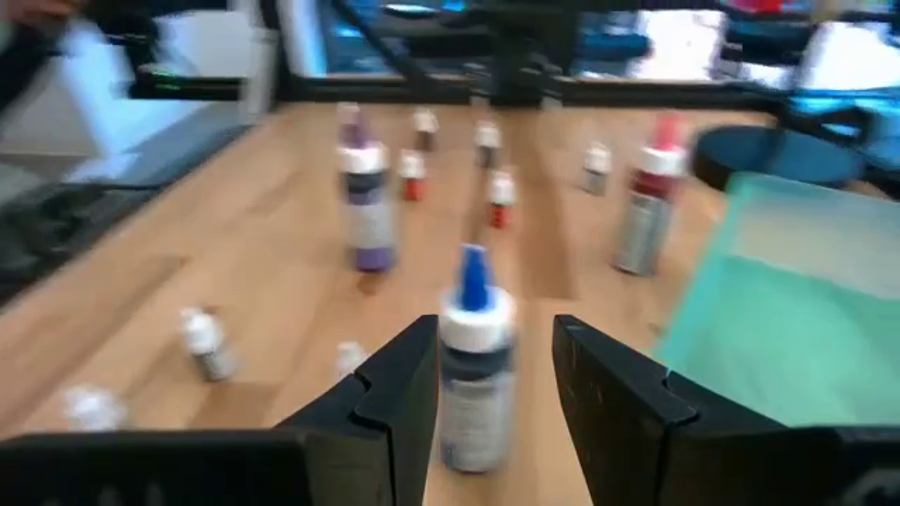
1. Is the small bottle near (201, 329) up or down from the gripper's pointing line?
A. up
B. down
B.
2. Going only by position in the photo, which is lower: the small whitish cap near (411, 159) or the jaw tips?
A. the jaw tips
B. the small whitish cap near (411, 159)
A.
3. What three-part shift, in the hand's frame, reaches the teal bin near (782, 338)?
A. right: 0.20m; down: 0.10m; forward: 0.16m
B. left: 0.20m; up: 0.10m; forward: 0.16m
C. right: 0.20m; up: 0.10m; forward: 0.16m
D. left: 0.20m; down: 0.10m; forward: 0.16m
A.
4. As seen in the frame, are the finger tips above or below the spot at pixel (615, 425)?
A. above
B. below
A.
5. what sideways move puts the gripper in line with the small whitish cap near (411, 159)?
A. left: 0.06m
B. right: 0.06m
A.
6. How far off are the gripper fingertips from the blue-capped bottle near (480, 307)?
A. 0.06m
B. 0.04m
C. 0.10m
A.
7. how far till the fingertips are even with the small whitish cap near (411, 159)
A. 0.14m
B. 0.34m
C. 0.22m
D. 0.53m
B.
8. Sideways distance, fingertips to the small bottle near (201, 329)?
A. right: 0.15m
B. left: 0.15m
B.
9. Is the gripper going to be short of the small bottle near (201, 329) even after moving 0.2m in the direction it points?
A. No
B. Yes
A.
